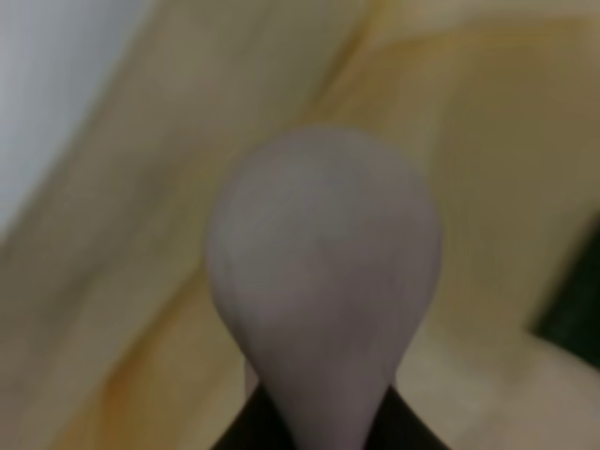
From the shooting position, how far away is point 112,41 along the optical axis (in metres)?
0.149

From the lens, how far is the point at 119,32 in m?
0.149
